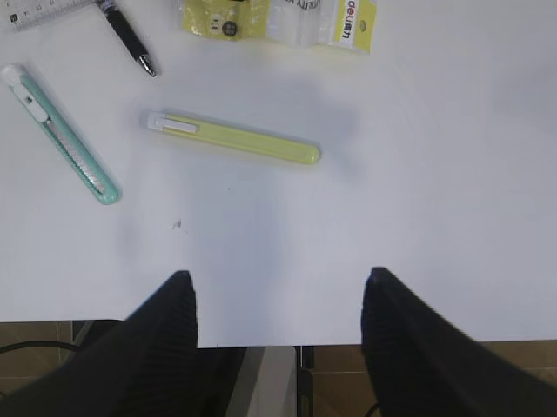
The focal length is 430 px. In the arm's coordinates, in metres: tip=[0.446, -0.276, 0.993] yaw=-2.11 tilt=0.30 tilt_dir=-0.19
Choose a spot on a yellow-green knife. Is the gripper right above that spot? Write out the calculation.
Yellow-green knife: at (204, 130)
Going straight down, the gripper lands at: (298, 186)
Error right in the image ≈ -0.070 m
Error up in the image ≈ 0.041 m
Image right, in the arm's axes = (cos(yaw), sin(yaw)) = (cos(-2.11), sin(-2.11)) = (-0.513, -0.858)
Image up, in the arm's axes = (-sin(yaw), cos(yaw)) = (0.858, -0.513)
Move = error right * image right + error up * image up = -0.070 * (-0.513, -0.858) + 0.041 * (0.858, -0.513) = (0.071, 0.039) m
Goal = tip + move = (0.446, -0.276) + (0.071, 0.039) = (0.517, -0.237) m
Length of the move = sqrt(0.071^2 + 0.039^2) = 0.081 m
Lined up (within 0.02 m)? 0.081 >= 0.02, so no
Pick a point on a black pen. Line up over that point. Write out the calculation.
Black pen: at (142, 51)
Going straight down, the gripper lands at: (298, 186)
Error right in the image ≈ -0.116 m
Error up in the image ≈ 0.098 m
Image right, in the arm's axes = (cos(yaw), sin(yaw)) = (cos(-2.11), sin(-2.11)) = (-0.513, -0.858)
Image up, in the arm's axes = (-sin(yaw), cos(yaw)) = (0.858, -0.513)
Move = error right * image right + error up * image up = -0.116 * (-0.513, -0.858) + 0.098 * (0.858, -0.513) = (0.144, 0.049) m
Goal = tip + move = (0.446, -0.276) + (0.144, 0.049) = (0.590, -0.227) m
Length of the move = sqrt(0.144^2 + 0.049^2) = 0.152 m
Lined up before the move (within 0.02 m)? 0.152 >= 0.02, so no
